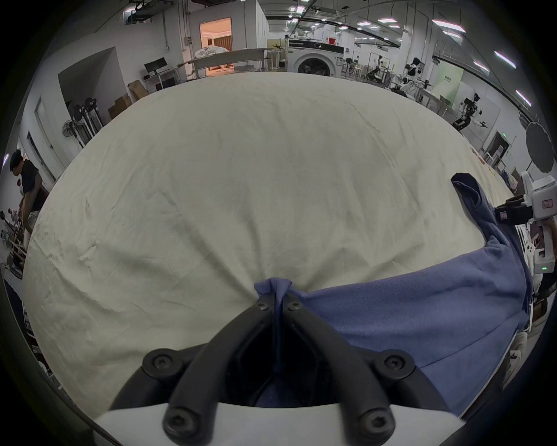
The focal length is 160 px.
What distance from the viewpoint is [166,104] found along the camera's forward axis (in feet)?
1.086
